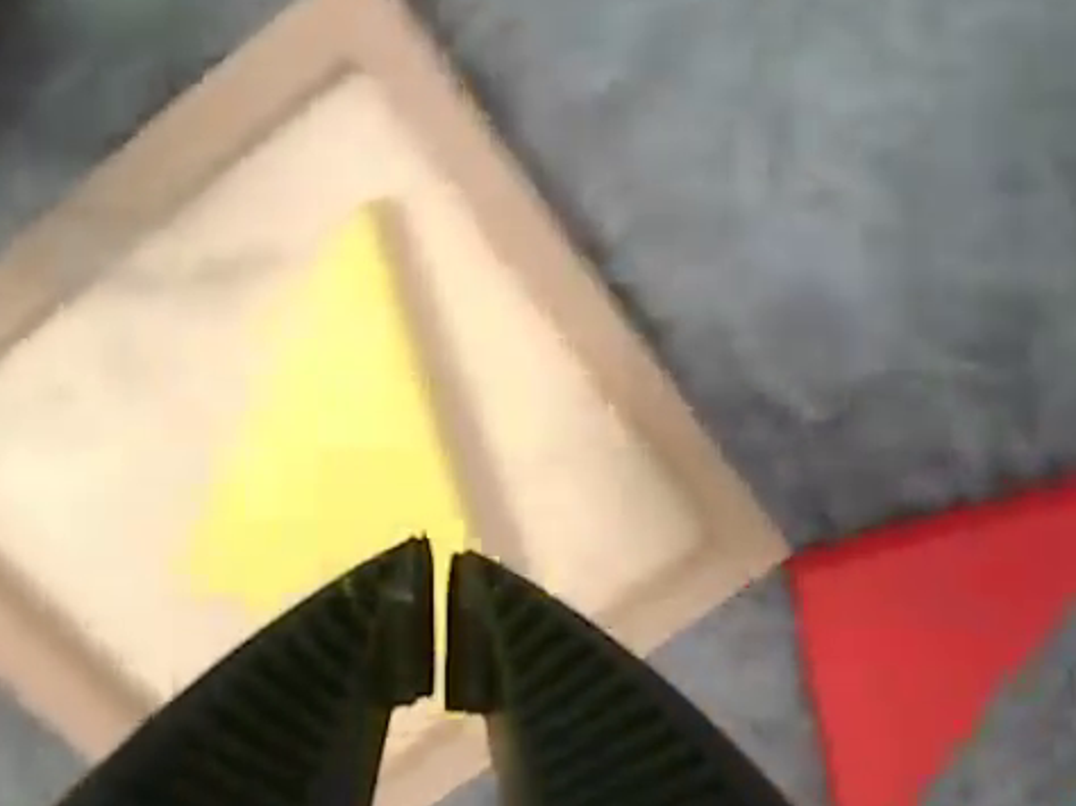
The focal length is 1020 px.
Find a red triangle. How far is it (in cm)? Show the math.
Location: (943, 607)
Edge pixels: (853, 538), (1016, 668)
Apparent span = √((1016 - 853)² + (668 - 538)²) = 208 px
Actual span ≈ 3.9 cm
Distance = focal length · actual span / apparent span = 1020 · 3.9 / 208 = 19.1 cm
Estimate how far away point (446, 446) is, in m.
0.17
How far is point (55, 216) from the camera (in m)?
0.15
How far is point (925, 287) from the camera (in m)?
0.18
